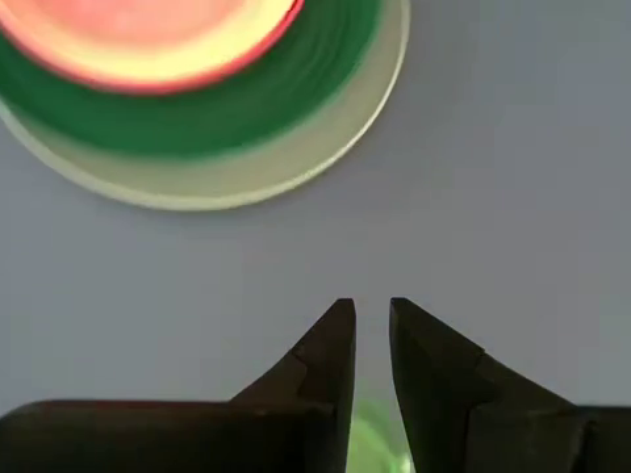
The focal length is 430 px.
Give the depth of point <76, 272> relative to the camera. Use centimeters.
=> 25.8 cm
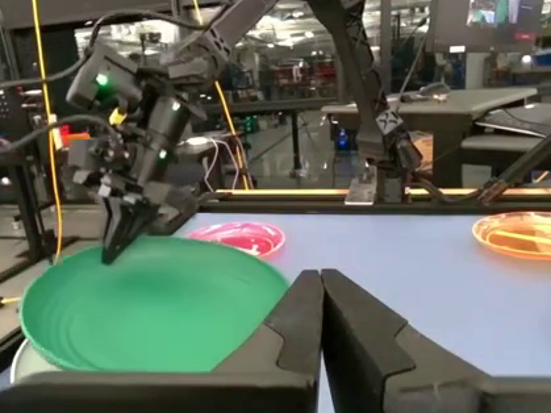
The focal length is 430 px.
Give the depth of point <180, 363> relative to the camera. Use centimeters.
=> 38.0 cm
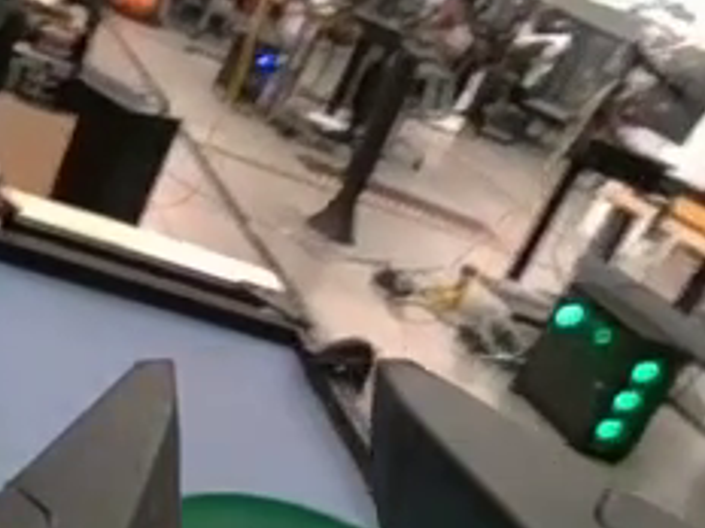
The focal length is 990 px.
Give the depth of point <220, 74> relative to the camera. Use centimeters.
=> 592.7 cm
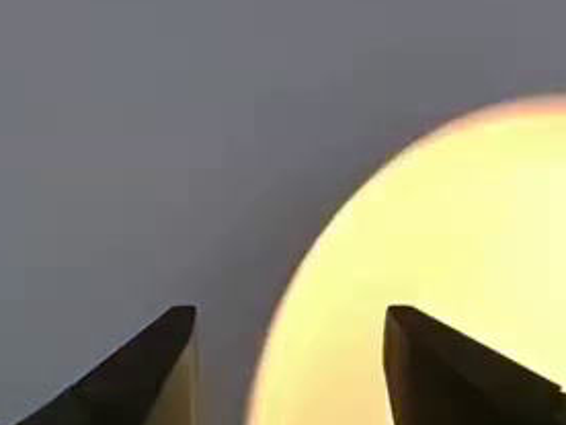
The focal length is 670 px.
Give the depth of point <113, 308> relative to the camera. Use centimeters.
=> 16.4 cm
